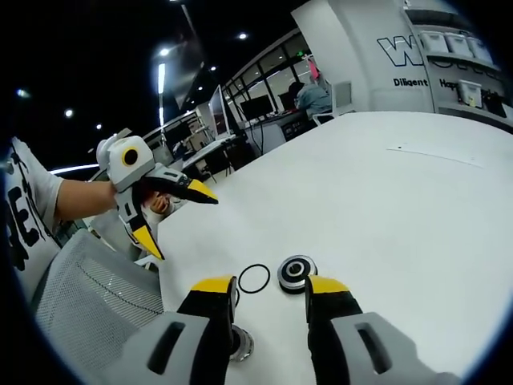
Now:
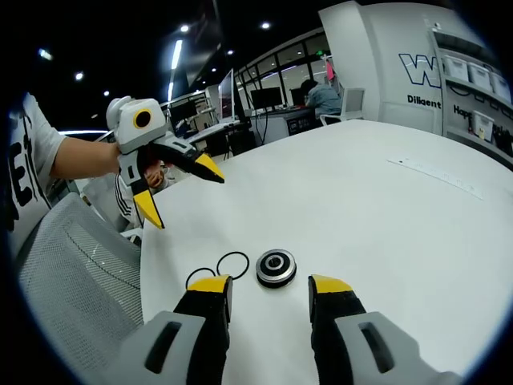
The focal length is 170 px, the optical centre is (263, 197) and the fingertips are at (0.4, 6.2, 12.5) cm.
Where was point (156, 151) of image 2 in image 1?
[150, 183]
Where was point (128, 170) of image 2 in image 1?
[125, 207]
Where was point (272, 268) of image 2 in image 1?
[293, 274]
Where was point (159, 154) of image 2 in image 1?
[154, 185]
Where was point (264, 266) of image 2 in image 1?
[285, 274]
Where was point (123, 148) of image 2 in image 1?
[117, 187]
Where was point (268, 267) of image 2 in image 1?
[289, 274]
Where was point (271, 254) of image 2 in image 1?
[290, 261]
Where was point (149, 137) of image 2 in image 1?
[140, 173]
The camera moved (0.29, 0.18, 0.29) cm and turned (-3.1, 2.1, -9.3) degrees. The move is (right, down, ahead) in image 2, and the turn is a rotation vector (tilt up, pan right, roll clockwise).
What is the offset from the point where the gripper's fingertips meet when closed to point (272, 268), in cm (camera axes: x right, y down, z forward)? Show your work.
Match in image 1: (293, 274)
Lens distortion: small
With the camera's turn undone = (293, 274) rotated by (3.1, -2.1, 9.3) degrees = (274, 266)
Disparity in x = 274 − 272 = 2 px, too small to triangulate
Depth ≈ 15.9 cm
Right of the camera ≈ 0.8 cm
Down from the camera ≈ 7.0 cm
From the fingertips = (right, down, depth) − fingertips = (0.8, 7.0, 15.9) − (0.4, 6.2, 12.5) = (0.4, 0.8, 3.4) cm
If I closed now, would that point be between the fingertips? no
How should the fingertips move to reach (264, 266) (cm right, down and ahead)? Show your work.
Match in image 1: (285, 274)
Lens distortion: small
With the camera's turn undone = (285, 274) rotated by (3.1, -2.1, 9.3) degrees = (267, 265)
Disparity in x = 267 − 264 = 3 px, too small to triangulate
Depth ≈ 16.5 cm
Right of the camera ≈ 0.0 cm
Down from the camera ≈ 7.1 cm
From the fingertips = (right, down, depth) − fingertips = (0.0, 7.1, 16.5) − (0.4, 6.2, 12.5) = (-0.4, 0.9, 4.0) cm
If I closed now, would that point be between the fingertips? no
